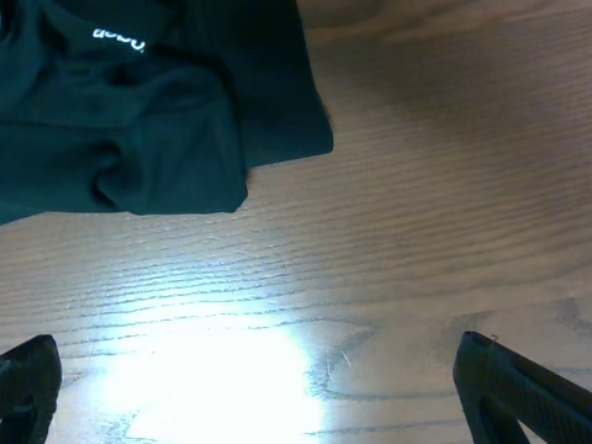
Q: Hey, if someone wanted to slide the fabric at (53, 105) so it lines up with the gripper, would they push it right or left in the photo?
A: right
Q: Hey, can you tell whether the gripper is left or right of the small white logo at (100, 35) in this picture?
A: right
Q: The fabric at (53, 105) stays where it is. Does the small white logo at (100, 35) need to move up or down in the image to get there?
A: down
